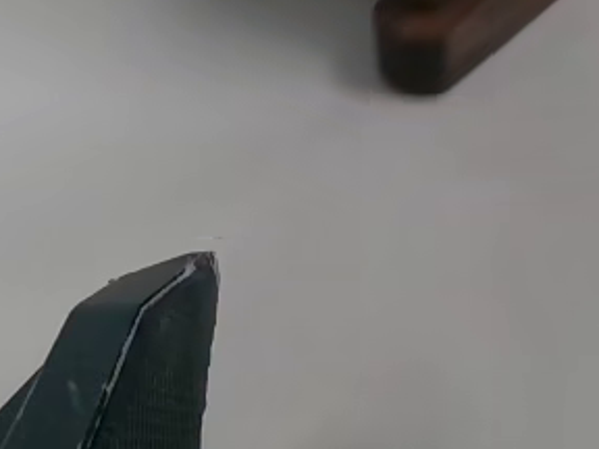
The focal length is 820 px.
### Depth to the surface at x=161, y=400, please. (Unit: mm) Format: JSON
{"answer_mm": 80}

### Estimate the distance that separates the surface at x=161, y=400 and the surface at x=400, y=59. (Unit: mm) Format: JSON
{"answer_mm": 136}

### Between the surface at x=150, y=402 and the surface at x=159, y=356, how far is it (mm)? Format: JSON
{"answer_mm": 5}

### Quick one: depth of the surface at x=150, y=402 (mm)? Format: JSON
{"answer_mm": 77}

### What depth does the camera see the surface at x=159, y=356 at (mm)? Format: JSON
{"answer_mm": 81}

